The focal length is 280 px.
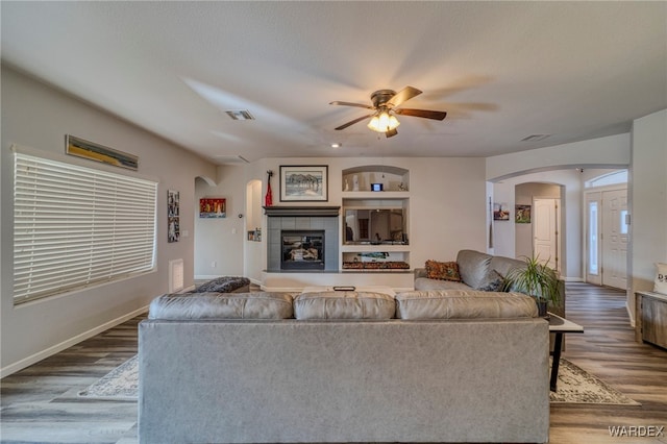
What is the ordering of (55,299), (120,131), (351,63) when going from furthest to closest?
(120,131), (55,299), (351,63)

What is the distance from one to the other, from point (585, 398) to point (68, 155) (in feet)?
17.1

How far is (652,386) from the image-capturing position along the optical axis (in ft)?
7.67

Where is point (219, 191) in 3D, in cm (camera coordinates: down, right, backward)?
(-72, -268, -667)

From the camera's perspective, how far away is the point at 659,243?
11.1 ft

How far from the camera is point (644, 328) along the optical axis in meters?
3.10

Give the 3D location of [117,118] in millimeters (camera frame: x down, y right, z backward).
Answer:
(-1306, -2723, -3574)

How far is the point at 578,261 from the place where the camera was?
657cm

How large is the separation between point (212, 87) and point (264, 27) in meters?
1.09

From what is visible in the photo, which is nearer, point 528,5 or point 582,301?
point 528,5

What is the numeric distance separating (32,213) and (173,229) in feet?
7.17

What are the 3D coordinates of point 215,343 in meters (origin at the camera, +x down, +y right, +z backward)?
(0.68, -0.66, -1.59)

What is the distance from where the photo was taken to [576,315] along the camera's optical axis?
4141 millimetres

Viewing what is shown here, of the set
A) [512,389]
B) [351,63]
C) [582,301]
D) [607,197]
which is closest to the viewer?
[512,389]

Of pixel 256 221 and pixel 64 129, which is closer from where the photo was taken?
pixel 64 129

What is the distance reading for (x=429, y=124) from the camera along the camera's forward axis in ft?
12.2

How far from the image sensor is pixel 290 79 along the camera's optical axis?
8.32 feet

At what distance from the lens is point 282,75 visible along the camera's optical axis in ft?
8.09

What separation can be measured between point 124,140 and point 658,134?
663 centimetres

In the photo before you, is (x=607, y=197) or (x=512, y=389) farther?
(x=607, y=197)

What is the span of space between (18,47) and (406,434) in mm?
3775

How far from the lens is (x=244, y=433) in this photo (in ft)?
5.30

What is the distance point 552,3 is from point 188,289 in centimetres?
588
